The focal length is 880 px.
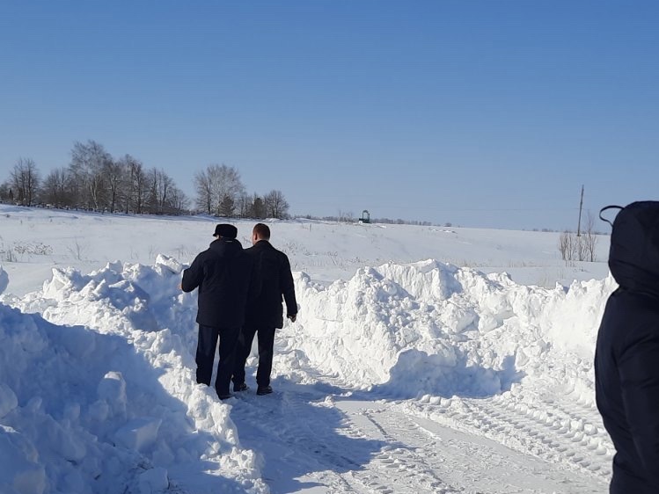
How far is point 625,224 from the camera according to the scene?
2.70m

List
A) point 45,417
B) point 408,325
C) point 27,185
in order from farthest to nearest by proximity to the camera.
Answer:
point 27,185
point 408,325
point 45,417

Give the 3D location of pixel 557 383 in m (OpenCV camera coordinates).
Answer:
(2.24, 1.34, 8.62)

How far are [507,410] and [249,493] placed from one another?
3270 mm

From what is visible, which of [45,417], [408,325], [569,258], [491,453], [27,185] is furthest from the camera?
[27,185]

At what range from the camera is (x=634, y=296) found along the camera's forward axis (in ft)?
8.76

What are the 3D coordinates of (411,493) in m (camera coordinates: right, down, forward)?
(0.51, 1.55, 5.52)

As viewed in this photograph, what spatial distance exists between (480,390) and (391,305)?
7.61 feet

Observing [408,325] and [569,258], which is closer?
[408,325]

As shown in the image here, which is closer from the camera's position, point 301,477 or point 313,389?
point 301,477

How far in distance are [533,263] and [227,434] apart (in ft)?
70.5

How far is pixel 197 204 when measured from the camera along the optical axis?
71071 mm

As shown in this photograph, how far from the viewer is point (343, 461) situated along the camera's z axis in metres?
6.27

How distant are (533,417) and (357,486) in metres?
2.57

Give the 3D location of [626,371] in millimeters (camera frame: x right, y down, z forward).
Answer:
(878, 367, 2592)

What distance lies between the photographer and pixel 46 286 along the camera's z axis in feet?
36.2

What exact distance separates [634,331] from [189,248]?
24.2 metres

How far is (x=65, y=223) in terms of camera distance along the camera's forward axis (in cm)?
3619

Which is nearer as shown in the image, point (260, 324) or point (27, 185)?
point (260, 324)

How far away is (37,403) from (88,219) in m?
35.7

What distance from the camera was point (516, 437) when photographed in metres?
6.97

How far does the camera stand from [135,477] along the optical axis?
5312 millimetres

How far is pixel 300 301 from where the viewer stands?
12201 millimetres
